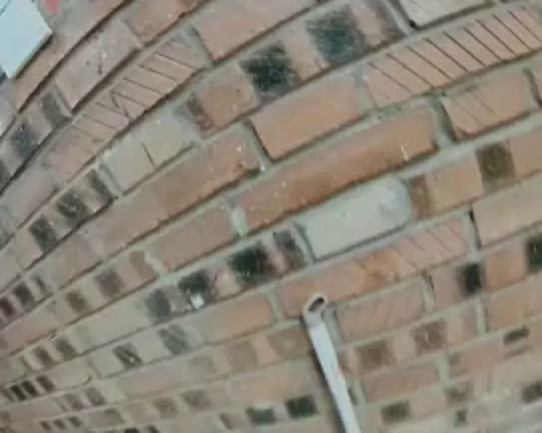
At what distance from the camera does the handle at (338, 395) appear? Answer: It's roughly 39.7 cm from the lens.
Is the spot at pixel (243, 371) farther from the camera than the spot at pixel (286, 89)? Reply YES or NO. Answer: YES
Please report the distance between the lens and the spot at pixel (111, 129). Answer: Around 34.3 cm.
